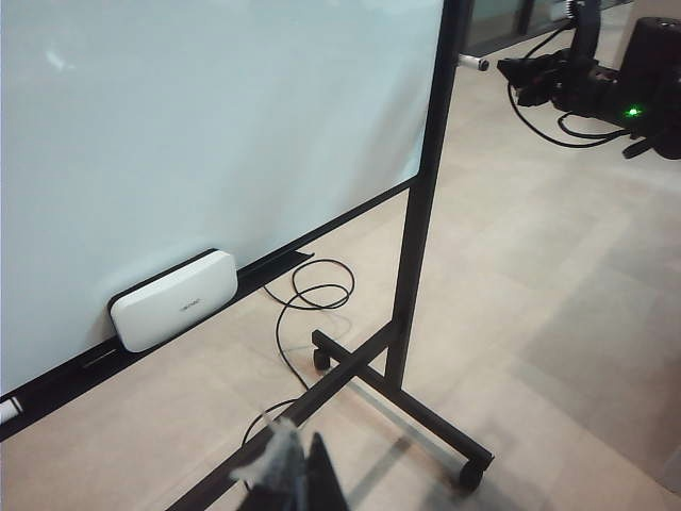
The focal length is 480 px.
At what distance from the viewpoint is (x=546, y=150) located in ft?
8.463

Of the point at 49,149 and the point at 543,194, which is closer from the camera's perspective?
the point at 49,149

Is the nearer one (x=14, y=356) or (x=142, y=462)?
(x=14, y=356)

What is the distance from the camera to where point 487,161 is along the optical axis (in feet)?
8.058

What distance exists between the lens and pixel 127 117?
0.392 m

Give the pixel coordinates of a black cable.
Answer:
[302, 305]

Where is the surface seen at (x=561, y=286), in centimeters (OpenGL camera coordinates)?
(72.3, -10.3, -165.7)

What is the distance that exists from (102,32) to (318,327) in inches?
46.63

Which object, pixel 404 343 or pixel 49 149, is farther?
pixel 404 343

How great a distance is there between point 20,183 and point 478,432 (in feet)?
3.669

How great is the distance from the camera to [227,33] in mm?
426

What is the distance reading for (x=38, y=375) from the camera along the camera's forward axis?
1.421 feet

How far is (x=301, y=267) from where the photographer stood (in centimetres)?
170.8

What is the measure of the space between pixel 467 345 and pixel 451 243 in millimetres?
533

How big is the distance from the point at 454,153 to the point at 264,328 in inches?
60.10

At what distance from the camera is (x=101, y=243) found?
1.391 ft

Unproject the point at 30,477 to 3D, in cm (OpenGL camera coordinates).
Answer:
(-71.2, -49.2, -107.4)

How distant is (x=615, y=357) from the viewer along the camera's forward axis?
1.405m
